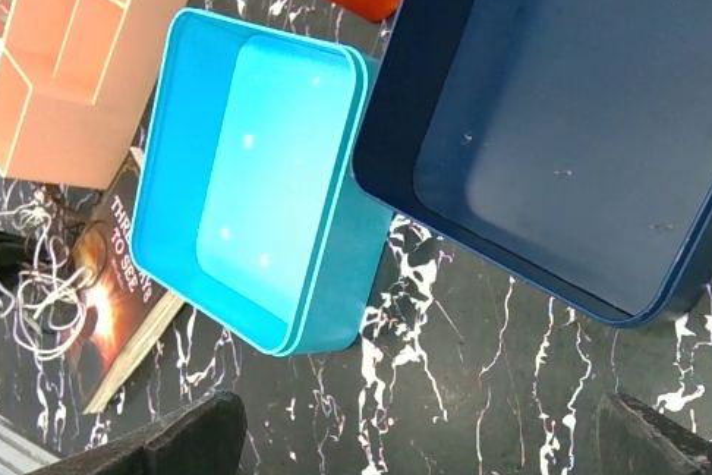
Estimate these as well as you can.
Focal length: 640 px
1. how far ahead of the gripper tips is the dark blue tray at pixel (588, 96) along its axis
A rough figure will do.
Close to 213 mm.
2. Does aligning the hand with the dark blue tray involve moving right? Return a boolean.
True
